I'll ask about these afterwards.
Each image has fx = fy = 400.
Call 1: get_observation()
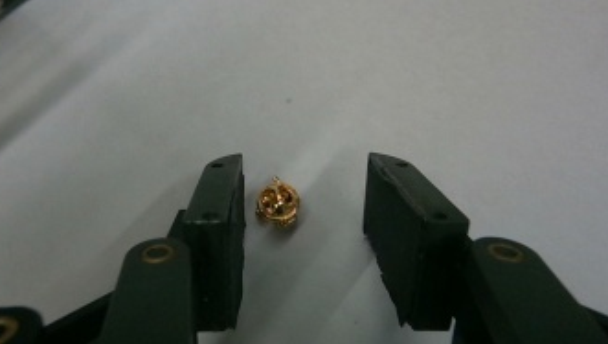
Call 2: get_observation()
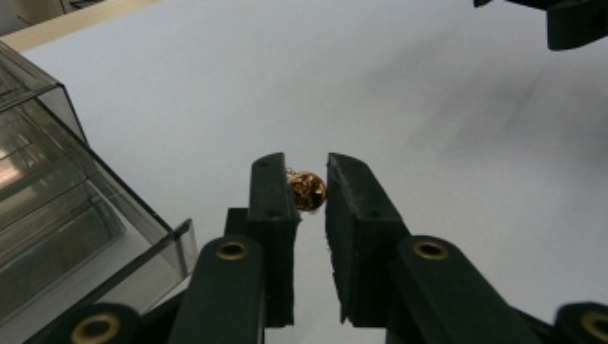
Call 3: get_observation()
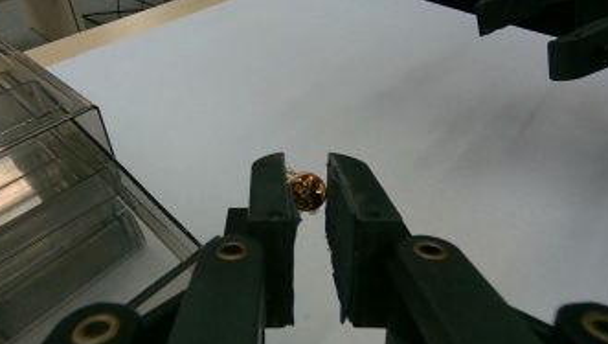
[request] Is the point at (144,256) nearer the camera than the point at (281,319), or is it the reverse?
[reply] point at (281,319)
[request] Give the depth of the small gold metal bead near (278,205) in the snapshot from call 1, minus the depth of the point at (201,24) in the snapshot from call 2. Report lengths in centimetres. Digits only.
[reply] -30.7
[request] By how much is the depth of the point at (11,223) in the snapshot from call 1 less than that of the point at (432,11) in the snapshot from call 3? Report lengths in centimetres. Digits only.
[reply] 41.5
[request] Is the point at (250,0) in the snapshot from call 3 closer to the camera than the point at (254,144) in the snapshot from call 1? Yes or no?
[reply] no
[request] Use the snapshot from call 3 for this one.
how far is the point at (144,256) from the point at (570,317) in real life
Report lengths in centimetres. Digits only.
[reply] 22.6
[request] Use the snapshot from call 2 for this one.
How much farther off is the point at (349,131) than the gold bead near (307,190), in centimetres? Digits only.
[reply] 21.0
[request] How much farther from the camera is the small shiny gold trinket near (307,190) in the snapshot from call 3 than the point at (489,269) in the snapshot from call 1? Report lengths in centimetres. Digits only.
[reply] 3.1
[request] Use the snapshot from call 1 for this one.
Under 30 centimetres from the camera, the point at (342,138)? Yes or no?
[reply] yes
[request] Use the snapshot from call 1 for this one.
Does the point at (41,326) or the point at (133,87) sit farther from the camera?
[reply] point at (133,87)
